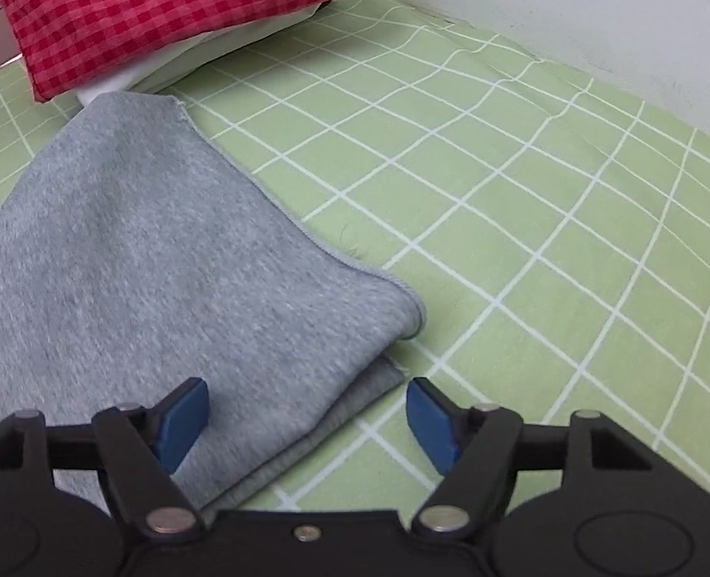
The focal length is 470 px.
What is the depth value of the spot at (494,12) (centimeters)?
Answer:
The spot at (494,12) sits about 33.6cm away.
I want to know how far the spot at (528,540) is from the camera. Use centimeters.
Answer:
Around 5.1cm.
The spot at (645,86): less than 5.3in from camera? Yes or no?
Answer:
No
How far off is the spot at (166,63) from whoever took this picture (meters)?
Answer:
Estimated at 0.265m.
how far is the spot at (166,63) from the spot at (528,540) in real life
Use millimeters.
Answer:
Best guess: 316mm.
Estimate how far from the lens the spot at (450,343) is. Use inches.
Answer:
About 7.2in from the camera.
